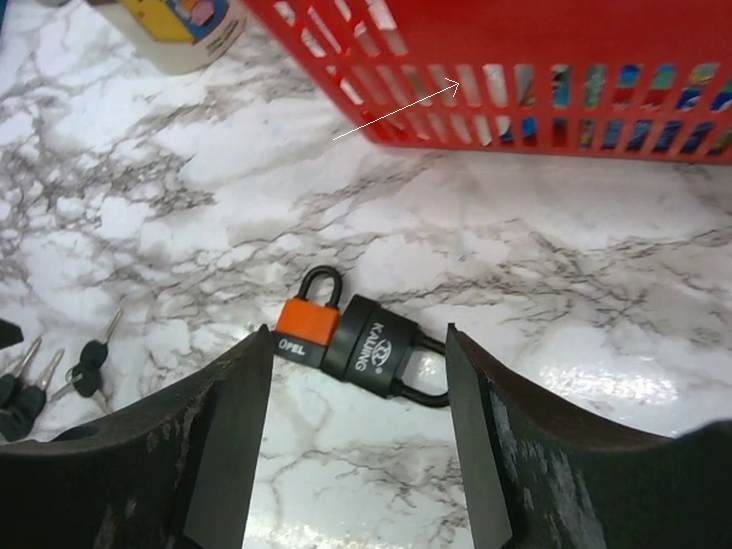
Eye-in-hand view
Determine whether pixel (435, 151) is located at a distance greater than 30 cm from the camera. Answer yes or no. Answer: Yes
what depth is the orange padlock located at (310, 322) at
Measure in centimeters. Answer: The camera is 32.4 cm from the orange padlock located at (310, 322).
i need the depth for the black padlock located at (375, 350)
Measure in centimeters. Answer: It's about 29.8 cm away.
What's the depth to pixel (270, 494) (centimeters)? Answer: It's roughly 32.1 cm from the lens.
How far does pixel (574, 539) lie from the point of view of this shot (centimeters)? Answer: That's 5.8 cm.
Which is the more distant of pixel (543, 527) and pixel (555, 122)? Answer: Looks like pixel (555, 122).
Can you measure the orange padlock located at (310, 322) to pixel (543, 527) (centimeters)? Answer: ~26.6 cm
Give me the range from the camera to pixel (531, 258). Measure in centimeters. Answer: The depth is 31.1 cm.
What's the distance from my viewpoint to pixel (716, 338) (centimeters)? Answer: Maybe 26.5 cm.
